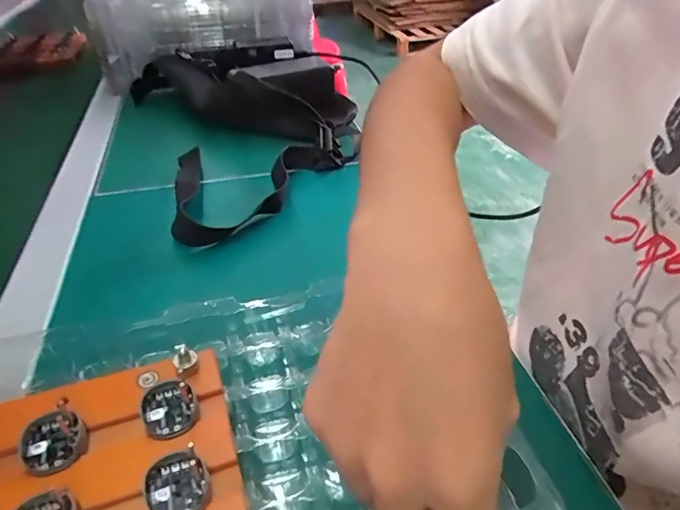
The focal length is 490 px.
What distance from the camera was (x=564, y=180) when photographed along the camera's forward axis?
0.272 meters

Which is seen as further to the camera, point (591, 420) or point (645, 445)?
point (591, 420)

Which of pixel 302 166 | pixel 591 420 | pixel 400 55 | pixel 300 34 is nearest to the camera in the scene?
pixel 591 420

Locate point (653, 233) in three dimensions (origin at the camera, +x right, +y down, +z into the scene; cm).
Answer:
(13.9, -1.0, 21.7)

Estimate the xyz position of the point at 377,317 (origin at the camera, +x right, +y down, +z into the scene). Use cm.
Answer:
(1.4, 2.3, 17.9)

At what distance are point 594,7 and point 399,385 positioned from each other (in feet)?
0.712

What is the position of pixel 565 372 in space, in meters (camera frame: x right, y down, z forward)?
(0.126, 0.066, 0.272)

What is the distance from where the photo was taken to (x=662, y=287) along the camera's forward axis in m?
0.209

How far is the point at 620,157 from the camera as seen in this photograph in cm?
23.8

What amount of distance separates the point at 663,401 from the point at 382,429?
0.126m

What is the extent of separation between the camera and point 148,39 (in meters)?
0.636

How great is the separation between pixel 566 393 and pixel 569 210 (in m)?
0.101

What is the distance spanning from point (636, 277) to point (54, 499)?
0.879 ft

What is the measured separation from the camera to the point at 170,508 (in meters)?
0.197

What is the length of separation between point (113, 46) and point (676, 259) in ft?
2.104

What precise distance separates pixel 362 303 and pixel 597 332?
0.476 feet

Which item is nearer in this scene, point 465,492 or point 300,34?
point 465,492

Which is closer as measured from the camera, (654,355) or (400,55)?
(654,355)

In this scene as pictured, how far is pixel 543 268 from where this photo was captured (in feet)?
0.965

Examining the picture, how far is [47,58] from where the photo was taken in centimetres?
80.2

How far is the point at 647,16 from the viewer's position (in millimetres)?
219

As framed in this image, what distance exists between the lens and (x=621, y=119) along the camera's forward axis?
23.5 cm

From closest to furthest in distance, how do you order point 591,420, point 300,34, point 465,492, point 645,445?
point 465,492 → point 645,445 → point 591,420 → point 300,34
